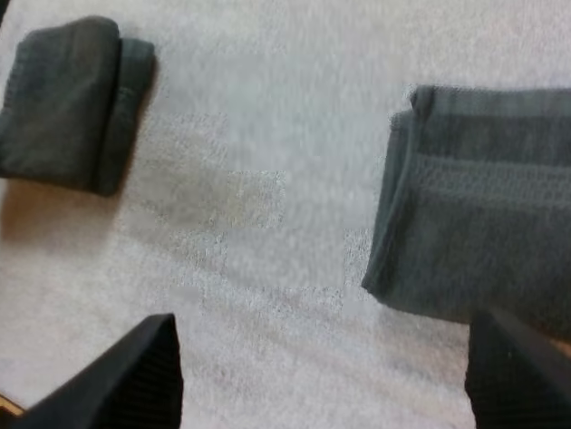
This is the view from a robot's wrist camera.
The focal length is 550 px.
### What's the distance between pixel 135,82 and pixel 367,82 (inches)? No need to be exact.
9 inches

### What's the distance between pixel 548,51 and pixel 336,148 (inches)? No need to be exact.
6 inches

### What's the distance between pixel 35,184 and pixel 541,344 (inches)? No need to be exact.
22 inches

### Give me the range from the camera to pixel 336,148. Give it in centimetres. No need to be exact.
44 centimetres

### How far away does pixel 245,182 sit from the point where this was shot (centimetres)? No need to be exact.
47 centimetres

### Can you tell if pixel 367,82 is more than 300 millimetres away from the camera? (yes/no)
yes

